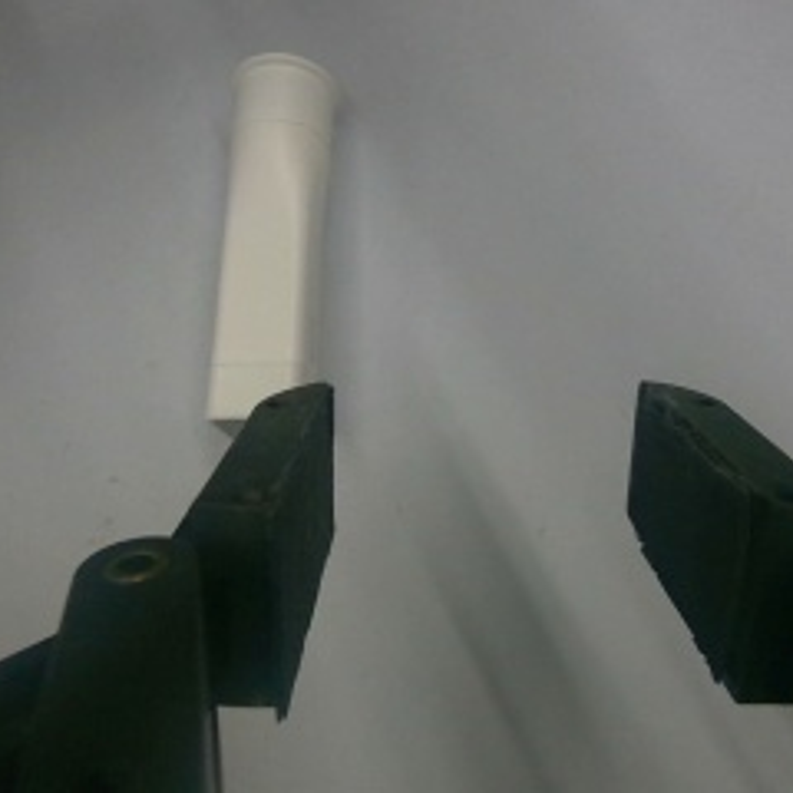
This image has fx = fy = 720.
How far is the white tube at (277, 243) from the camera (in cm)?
16.2
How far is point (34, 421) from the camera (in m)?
0.17
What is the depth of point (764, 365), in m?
0.16
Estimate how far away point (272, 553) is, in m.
0.07
